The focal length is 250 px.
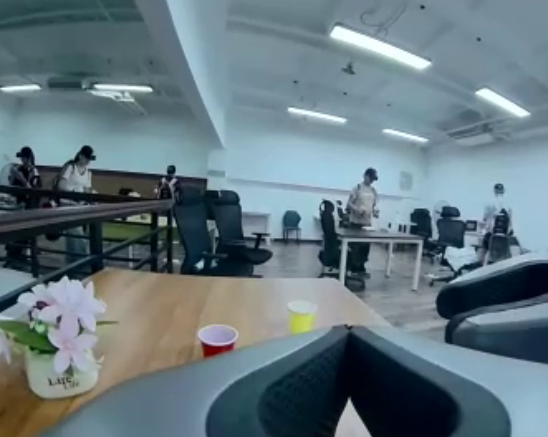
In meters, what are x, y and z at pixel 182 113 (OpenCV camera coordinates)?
(-2.208, -2.405, 5.709)

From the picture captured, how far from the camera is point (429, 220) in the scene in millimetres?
5124

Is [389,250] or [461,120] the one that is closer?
[389,250]

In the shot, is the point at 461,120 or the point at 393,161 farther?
the point at 393,161

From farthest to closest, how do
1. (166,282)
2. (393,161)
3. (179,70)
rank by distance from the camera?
(393,161)
(179,70)
(166,282)

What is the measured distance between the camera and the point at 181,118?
225.04 inches

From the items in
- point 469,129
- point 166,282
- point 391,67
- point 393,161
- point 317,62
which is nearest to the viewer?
point 166,282

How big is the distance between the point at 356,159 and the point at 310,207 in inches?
68.18

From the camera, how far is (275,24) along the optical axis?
2994mm

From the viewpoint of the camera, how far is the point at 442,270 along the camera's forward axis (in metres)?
3.413

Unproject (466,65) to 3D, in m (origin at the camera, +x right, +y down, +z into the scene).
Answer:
(2.997, -2.589, 2.875)

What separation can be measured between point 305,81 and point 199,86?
2.690 m

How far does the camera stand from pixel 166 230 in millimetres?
2433

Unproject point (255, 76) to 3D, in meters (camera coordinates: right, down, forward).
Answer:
(-0.456, -2.709, 4.535)

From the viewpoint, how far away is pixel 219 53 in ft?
10.473

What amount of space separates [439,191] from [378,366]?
270.36 inches

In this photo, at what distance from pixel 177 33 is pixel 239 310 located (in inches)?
72.65

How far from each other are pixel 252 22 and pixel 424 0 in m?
2.273

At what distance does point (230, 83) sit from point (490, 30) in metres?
4.691

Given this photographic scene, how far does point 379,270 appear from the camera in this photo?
160.82 inches

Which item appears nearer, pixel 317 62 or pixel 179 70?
pixel 179 70

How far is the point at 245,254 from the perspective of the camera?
9.145 ft

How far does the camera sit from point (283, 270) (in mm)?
3962
